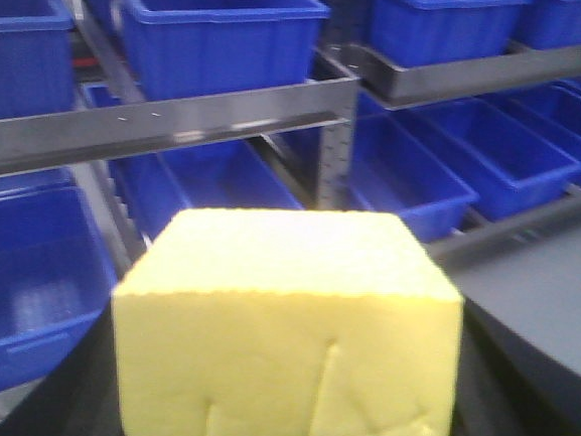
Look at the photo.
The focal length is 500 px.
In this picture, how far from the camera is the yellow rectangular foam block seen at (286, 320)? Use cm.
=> Approx. 8.0 cm
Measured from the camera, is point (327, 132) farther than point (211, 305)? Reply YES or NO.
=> YES
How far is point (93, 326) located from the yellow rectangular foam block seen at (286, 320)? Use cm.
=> Approx. 4.7 cm
